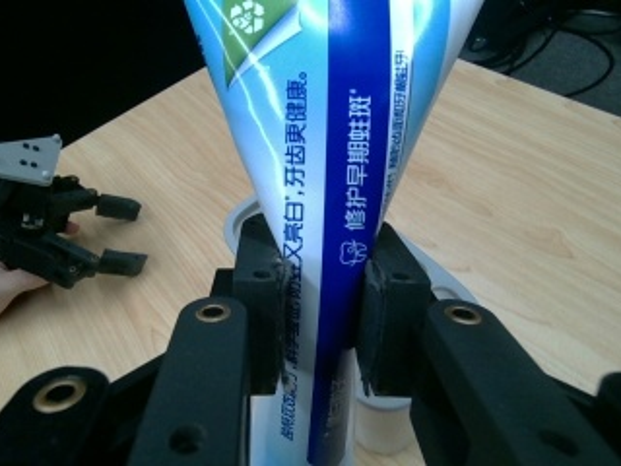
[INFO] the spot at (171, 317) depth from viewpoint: 34.9 centimetres
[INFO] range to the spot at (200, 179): 44.4 centimetres
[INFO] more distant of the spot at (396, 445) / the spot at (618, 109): The spot at (618, 109)
